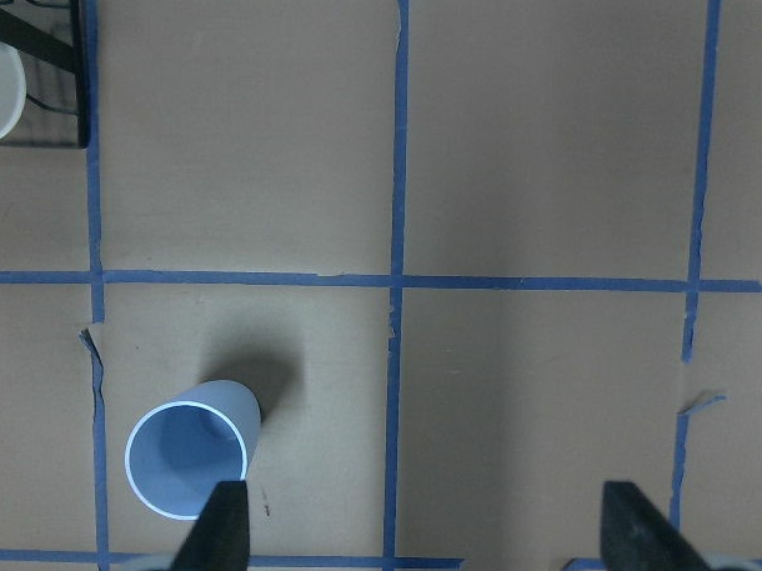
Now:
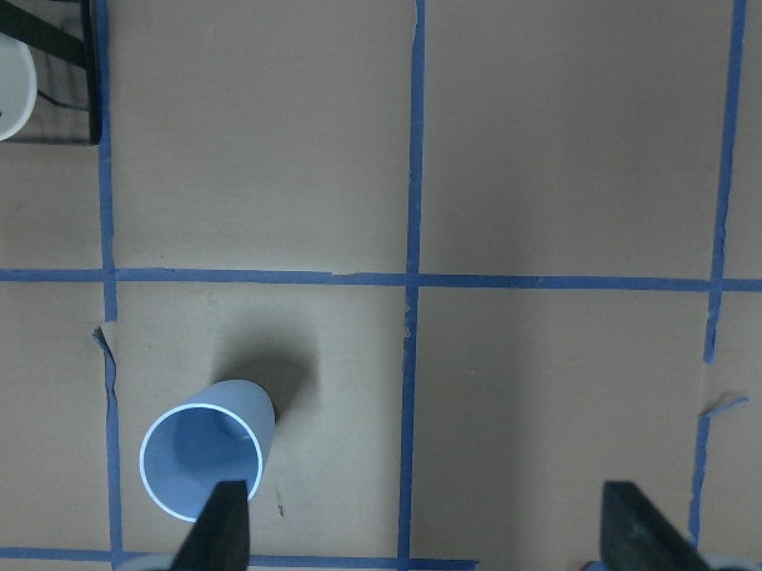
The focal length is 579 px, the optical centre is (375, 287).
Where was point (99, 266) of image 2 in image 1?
[86, 268]
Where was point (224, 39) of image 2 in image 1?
[211, 45]
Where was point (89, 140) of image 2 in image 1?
[77, 143]
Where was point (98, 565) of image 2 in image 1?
[85, 566]
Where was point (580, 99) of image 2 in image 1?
[559, 104]
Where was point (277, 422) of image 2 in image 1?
[263, 422]
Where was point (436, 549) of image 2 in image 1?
[421, 548]
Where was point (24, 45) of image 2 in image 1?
[13, 50]
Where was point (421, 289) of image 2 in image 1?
[405, 290]
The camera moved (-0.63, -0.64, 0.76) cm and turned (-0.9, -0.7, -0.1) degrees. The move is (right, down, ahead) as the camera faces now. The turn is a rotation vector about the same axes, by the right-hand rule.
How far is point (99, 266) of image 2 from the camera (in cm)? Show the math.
In image 1: (86, 268)
Lens distortion: small
Without the rotation = (86, 268) rotated by (0.9, 0.7, 0.1) degrees = (95, 259)
Parallax in y = 259 - 266 = -7 px, too small to triangulate
Estimated depth ≈ 46.3 cm
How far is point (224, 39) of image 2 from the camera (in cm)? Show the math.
In image 1: (211, 45)
Lens distortion: small
Without the rotation = (211, 45) rotated by (0.9, 0.7, 0.1) degrees = (218, 35)
Parallax in x = 218 - 224 = -6 px, too small to triangulate
Estimated depth ≈ 44.3 cm
